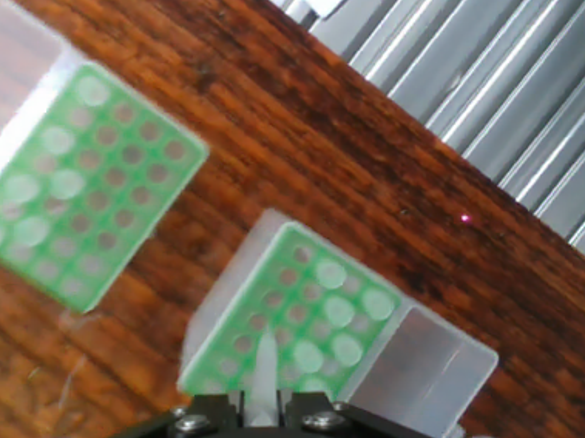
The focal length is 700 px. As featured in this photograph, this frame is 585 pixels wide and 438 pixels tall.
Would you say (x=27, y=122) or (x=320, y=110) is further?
(x=320, y=110)

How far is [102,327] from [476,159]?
1.075 ft

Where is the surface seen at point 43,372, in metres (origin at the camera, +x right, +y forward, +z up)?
(-0.194, 0.541, -0.120)

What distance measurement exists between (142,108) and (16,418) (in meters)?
0.29

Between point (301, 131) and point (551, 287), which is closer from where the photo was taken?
point (301, 131)

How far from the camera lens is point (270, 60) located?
0.54 m

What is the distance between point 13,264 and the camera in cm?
39.4

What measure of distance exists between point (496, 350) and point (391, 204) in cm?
15.6

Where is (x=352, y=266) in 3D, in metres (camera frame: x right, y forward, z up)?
(0.037, 0.431, -0.029)

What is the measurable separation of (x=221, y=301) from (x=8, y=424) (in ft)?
0.70

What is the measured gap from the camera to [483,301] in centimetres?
58.7

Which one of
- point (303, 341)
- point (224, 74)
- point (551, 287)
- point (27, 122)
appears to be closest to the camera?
point (27, 122)

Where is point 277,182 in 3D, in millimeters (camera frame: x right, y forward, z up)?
(-12, 548, 29)

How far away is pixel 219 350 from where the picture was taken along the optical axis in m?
0.43

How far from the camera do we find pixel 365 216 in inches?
22.13

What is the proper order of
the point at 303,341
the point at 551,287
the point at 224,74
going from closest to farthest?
the point at 303,341 < the point at 224,74 < the point at 551,287

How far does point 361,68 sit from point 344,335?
0.735 feet

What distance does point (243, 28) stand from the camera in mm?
528

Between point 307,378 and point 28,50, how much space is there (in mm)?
265

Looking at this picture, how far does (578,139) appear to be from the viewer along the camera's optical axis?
583 millimetres

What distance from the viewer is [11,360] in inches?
21.12

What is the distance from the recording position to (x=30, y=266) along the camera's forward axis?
0.40 metres

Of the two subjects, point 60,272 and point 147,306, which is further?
point 147,306
